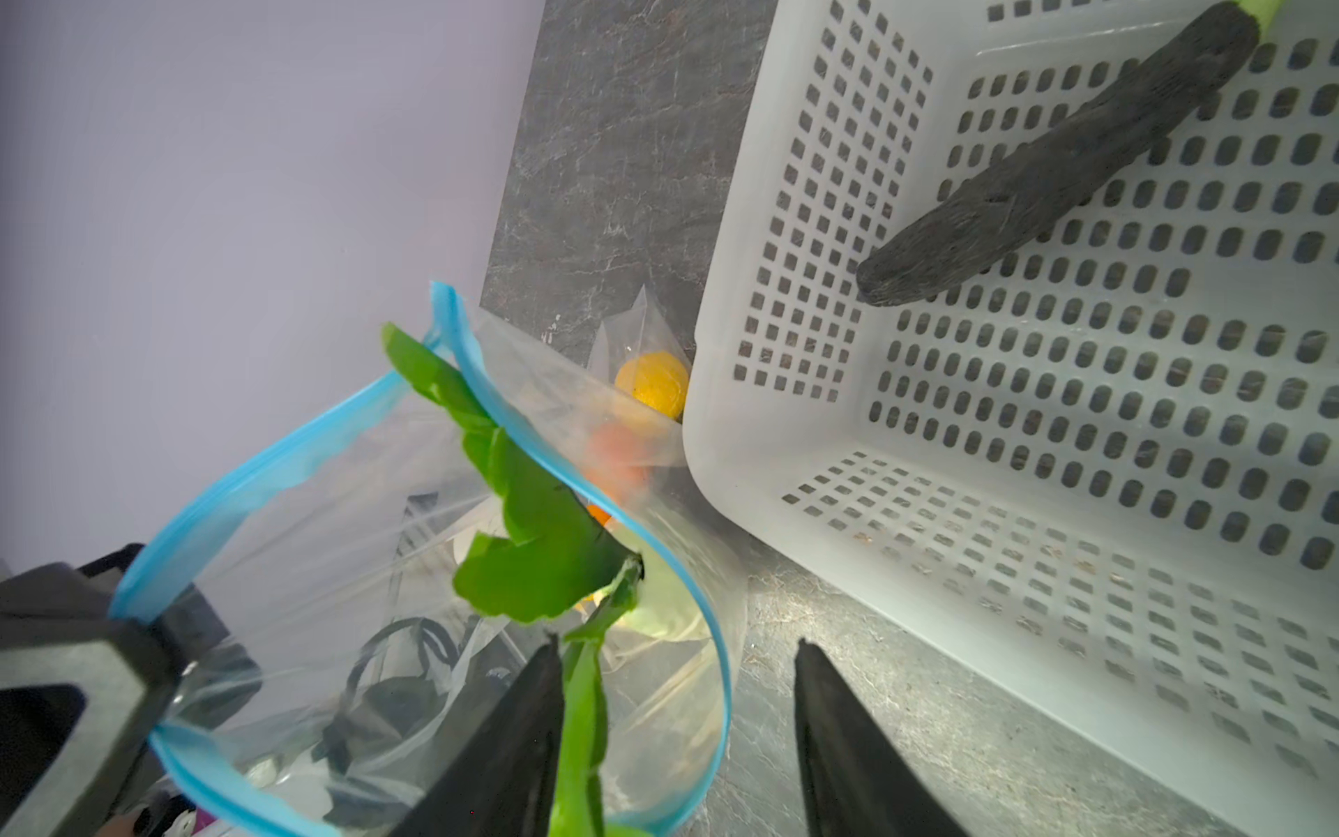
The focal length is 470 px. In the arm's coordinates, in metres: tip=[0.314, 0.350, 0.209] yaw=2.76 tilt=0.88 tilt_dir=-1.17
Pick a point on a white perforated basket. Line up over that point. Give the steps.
White perforated basket: at (1034, 455)
Where the gripper would land: (842, 579)
Error right in the picture ≈ 0.051 m
Error up in the picture ≈ 0.040 m
Picture right, in the arm's axes = (cos(yaw), sin(yaw)) = (cos(2.76), sin(2.76)) = (-0.928, 0.372)
Picture up, in the arm's axes = (-sin(yaw), cos(yaw)) = (-0.372, -0.928)
Move = error right × picture right + error up × picture up = 0.051 × (-0.928, 0.372) + 0.040 × (-0.372, -0.928) = (-0.062, -0.018) m
Target = tip + move = (0.314, 0.350) + (-0.062, -0.018) = (0.252, 0.332) m
Distance to move = √((-0.062)² + (-0.018)²) = 0.065 m
Already lined up (within 0.02 m)? 0.065 ≥ 0.02, so no
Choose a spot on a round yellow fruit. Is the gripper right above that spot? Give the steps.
Round yellow fruit: at (653, 376)
Where the gripper would land: (842, 579)
Error right in the picture ≈ -0.172 m
Error up in the picture ≈ 0.097 m
Picture right, in the arm's axes = (cos(yaw), sin(yaw)) = (cos(2.76), sin(2.76)) = (-0.928, 0.372)
Picture up, in the arm's axes = (-sin(yaw), cos(yaw)) = (-0.372, -0.928)
Move = error right × picture right + error up × picture up = -0.172 × (-0.928, 0.372) + 0.097 × (-0.372, -0.928) = (0.124, -0.154) m
Target = tip + move = (0.314, 0.350) + (0.124, -0.154) = (0.438, 0.196) m
Distance to move = √(0.124² + (-0.154)²) = 0.198 m
Lined up (within 0.02 m)? 0.198 ≥ 0.02, so no
